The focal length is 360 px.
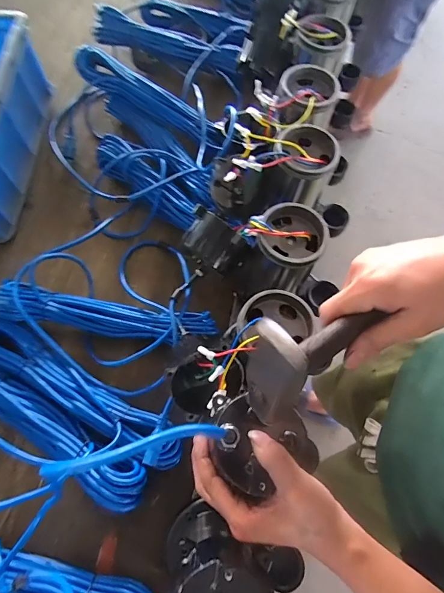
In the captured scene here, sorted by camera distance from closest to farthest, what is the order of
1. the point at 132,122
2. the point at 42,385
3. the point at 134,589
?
the point at 134,589 < the point at 42,385 < the point at 132,122

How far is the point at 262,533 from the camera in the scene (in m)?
0.299

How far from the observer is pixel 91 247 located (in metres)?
0.672

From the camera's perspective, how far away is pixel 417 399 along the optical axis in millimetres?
416

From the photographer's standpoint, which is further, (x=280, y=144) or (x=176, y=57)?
(x=176, y=57)

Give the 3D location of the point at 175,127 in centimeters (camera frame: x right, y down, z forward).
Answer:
(-9.1, -32.9, 71.2)

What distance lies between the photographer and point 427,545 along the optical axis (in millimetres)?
367

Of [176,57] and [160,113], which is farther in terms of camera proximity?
[176,57]

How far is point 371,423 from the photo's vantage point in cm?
49.7

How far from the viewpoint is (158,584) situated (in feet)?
1.532

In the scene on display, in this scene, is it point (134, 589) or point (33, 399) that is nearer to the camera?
point (134, 589)

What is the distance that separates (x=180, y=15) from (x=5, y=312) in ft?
2.557

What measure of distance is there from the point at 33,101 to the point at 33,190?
0.566 ft

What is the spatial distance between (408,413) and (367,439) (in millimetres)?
94

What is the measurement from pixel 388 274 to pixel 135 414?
0.392m

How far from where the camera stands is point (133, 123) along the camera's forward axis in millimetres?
738

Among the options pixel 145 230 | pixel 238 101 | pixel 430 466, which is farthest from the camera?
pixel 238 101

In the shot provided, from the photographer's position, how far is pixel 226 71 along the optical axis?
0.800m

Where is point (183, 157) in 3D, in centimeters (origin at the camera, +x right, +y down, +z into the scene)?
(-7.4, -26.0, 68.7)

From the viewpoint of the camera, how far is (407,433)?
409 millimetres

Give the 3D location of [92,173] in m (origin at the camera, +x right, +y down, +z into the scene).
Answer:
(-0.259, -0.245, 0.728)

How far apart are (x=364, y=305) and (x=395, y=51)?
5.439 ft

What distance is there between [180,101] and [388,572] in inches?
30.36
